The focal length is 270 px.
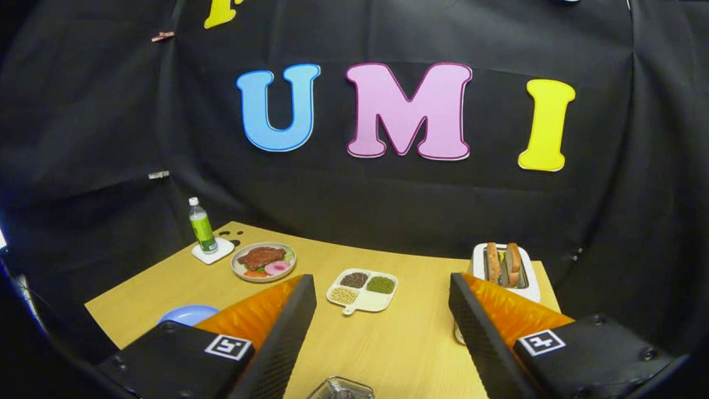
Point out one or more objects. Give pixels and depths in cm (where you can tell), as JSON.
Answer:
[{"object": "toaster", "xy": [505, 268], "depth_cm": 46.3}, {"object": "wire cutlery holder", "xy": [337, 398]}, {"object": "blue plate", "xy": [187, 314], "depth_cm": 52.6}, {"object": "wooden table", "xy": [411, 353], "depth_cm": 45.8}, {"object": "green bottle", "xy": [202, 228], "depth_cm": 82.3}]

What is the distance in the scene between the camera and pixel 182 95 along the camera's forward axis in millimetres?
990

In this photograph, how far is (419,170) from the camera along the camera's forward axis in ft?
2.645

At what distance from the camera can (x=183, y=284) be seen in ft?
2.187

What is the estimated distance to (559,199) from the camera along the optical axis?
700mm

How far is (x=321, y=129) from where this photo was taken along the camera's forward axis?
2.782 feet

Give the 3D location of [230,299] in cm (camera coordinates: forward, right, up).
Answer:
(63.2, -33.1, -30.8)

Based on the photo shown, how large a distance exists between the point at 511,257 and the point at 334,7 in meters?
0.923

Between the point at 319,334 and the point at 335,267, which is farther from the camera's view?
the point at 335,267

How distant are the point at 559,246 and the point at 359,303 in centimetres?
72.4

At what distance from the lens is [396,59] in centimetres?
68.2

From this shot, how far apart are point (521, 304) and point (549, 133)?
77.3cm

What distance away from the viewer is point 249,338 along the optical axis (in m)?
0.089

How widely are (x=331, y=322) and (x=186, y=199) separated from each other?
1.045 metres

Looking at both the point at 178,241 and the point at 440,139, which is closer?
the point at 440,139

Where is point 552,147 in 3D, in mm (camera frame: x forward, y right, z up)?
(647, 581, 161)

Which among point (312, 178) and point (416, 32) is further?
point (312, 178)

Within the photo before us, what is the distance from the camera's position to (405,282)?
28.11 inches
